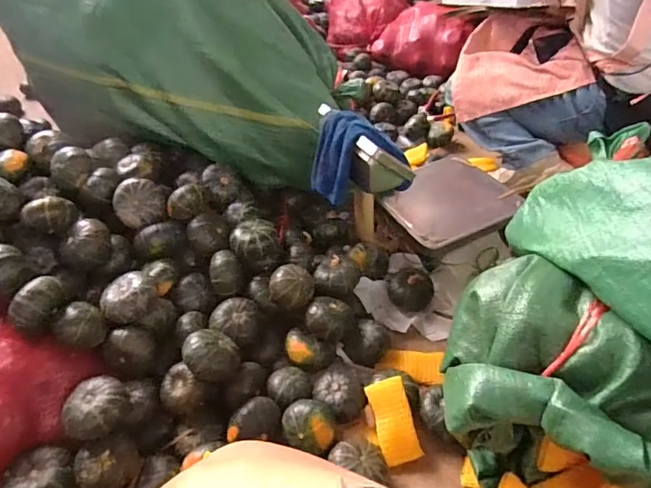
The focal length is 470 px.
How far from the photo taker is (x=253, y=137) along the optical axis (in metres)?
1.13

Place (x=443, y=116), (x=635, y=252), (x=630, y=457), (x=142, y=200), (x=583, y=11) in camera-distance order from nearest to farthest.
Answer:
1. (x=630, y=457)
2. (x=635, y=252)
3. (x=142, y=200)
4. (x=583, y=11)
5. (x=443, y=116)

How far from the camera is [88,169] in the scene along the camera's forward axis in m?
1.02

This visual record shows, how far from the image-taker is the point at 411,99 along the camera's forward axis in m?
1.82

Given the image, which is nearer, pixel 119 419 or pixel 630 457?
pixel 630 457

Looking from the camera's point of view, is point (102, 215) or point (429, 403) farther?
point (102, 215)

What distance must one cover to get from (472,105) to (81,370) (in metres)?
1.20

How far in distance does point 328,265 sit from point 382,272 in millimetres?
154

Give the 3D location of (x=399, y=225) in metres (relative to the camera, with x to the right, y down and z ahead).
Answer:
(0.190, -0.047, 1.199)

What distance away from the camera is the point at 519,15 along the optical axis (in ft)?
4.58

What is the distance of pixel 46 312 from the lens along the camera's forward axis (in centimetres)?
83.4

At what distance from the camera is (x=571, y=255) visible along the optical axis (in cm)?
68.6

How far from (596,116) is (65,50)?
1350mm

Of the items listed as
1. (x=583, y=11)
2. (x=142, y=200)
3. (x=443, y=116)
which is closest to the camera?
(x=142, y=200)

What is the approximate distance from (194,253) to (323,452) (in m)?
0.51

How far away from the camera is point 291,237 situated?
1.16 metres

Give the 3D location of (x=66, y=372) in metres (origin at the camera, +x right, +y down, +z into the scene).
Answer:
(-0.447, 0.222, 0.812)

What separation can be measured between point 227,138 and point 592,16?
958 millimetres

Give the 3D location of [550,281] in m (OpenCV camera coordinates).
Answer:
(0.341, 0.056, 0.703)

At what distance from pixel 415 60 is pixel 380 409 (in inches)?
64.78

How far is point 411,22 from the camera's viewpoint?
80.98 inches

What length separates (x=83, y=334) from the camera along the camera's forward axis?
0.84 m
